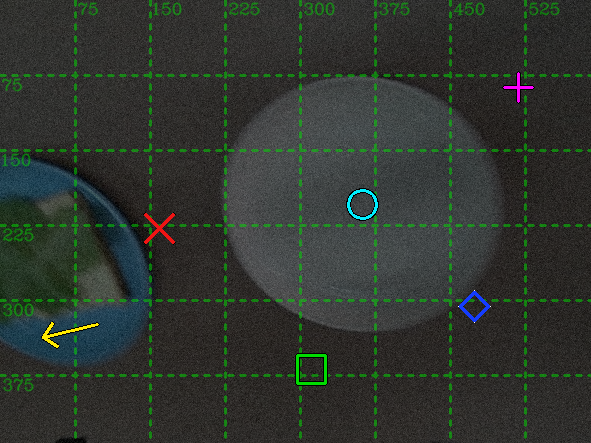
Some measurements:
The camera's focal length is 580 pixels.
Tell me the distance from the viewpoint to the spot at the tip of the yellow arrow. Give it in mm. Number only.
529
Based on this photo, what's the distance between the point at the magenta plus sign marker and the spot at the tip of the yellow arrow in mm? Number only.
452
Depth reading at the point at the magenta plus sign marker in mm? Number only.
387
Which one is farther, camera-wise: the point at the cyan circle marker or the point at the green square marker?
point at the green square marker
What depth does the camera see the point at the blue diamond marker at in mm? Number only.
452
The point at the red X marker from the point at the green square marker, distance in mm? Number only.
179
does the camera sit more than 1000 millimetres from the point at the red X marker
No.
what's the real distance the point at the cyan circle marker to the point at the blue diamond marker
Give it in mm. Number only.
123
